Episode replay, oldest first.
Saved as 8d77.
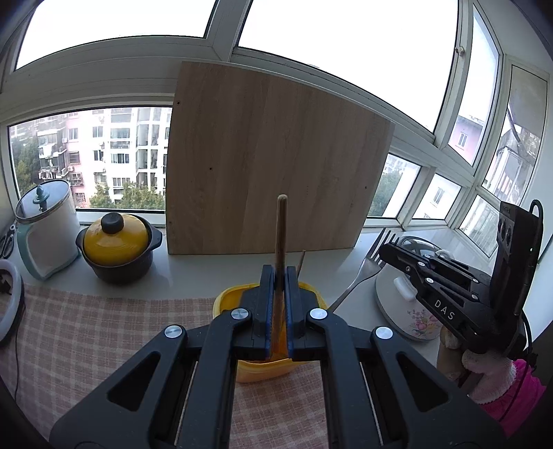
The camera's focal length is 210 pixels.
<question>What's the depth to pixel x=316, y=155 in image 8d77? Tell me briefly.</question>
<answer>Pixel x=316, y=155 in image 8d77 sits about 46.1 centimetres away.</answer>
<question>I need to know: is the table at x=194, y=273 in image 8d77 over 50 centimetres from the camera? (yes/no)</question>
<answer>no</answer>
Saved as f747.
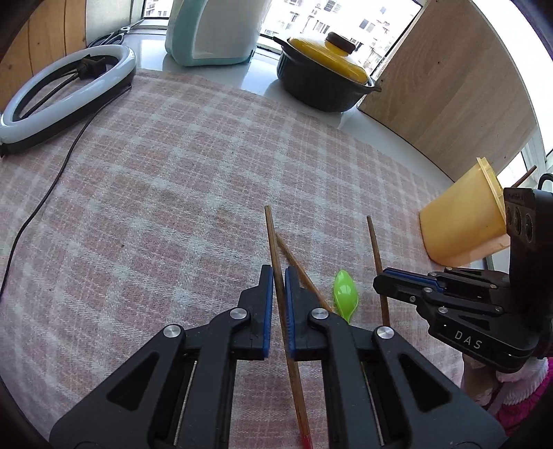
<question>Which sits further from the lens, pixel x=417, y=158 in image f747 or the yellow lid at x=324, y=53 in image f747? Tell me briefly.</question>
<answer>Farther: pixel x=417, y=158 in image f747</answer>
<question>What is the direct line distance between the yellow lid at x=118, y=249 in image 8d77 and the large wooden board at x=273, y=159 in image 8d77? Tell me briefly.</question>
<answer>Approximately 35.4 centimetres.</answer>
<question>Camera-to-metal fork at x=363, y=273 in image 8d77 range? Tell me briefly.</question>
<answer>Looks like 21.0 centimetres.</answer>
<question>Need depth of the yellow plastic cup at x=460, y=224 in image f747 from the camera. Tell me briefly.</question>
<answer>Around 19.6 centimetres.</answer>
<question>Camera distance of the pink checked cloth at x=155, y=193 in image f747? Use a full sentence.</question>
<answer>The camera is 15.2 centimetres from the pink checked cloth at x=155, y=193 in image f747.</answer>
